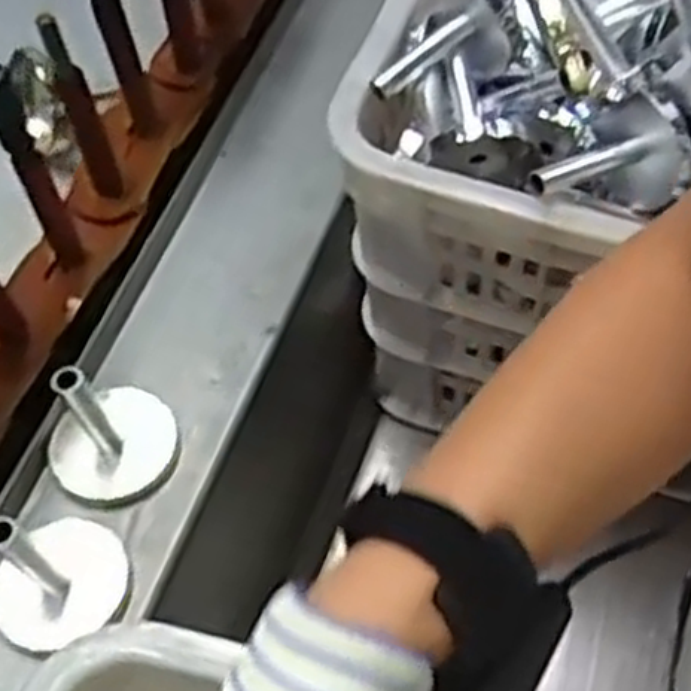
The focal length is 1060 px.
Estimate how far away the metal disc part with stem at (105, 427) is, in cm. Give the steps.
Opposite edges: (78, 368), (78, 500)
True size ≈ 6.7 cm
Size in pixels = 500 − 368 = 132 px
Distance = focal length × true size / size in pixels = 1060 × 6.7 / 132 = 53.8 cm
